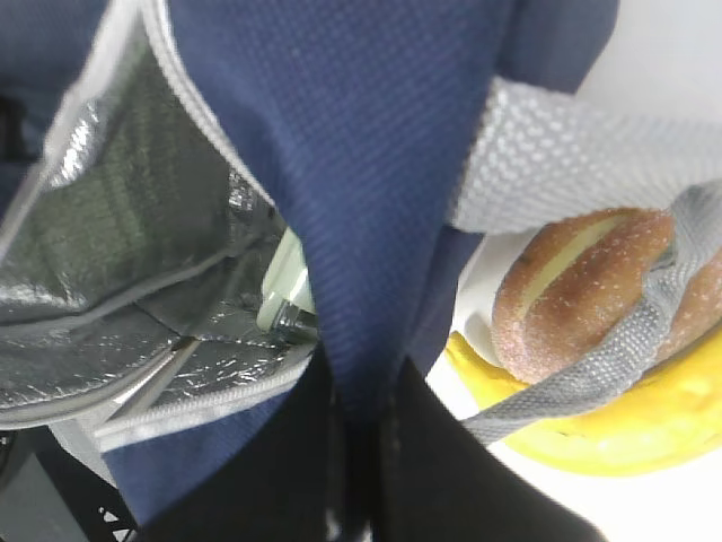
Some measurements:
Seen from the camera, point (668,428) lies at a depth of 20 cm.
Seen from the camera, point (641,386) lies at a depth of 21 cm.
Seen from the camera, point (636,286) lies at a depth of 18 cm.
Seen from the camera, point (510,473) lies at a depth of 7 cm.
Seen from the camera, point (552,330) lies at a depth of 20 cm.
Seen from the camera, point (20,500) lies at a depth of 51 cm.
